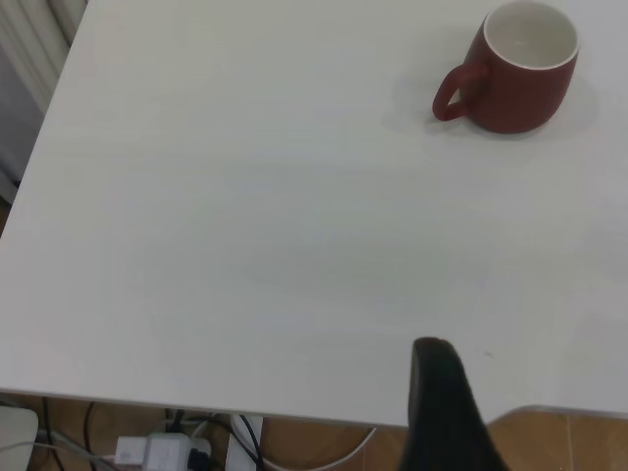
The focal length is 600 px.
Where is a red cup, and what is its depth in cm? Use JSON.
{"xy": [520, 74], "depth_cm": 49.2}
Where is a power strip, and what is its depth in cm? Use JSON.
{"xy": [162, 451], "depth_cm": 125.5}
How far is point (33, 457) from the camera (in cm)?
135.7
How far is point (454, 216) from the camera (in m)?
0.524
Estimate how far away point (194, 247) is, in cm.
51.4
